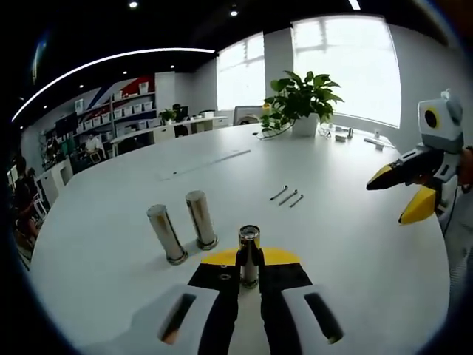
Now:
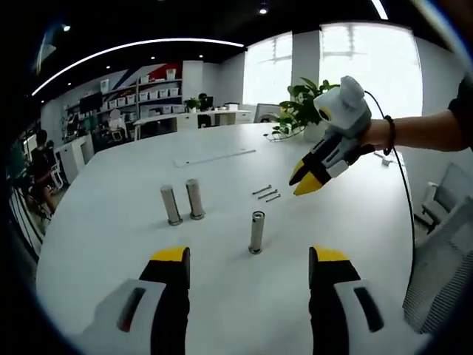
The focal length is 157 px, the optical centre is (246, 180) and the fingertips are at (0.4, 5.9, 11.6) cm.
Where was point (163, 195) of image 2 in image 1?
[153, 221]
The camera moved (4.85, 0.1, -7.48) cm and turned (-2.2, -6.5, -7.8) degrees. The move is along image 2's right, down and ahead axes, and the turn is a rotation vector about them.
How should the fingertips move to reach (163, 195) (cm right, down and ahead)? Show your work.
Same point in image 1: (153, 221)
Lens distortion: too large to triangulate
Depth ≈ 20.5 cm
Right of the camera ≈ -12.0 cm
Down from the camera ≈ 2.2 cm
Offset = (right, down, depth) - fingertips = (-12.0, 2.2, 20.5) - (0.4, 5.9, 11.6) = (-12.4, -3.7, 8.9) cm
Would the fingertips close on that exact spot? no
